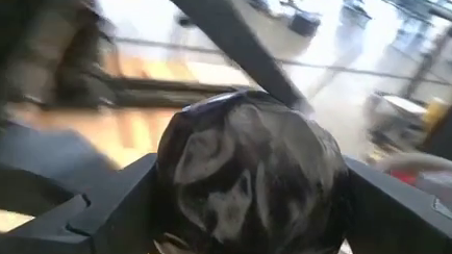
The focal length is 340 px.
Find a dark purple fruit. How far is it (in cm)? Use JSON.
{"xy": [251, 186], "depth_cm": 8.2}
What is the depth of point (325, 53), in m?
4.029
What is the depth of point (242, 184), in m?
0.082
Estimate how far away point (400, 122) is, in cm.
286.0
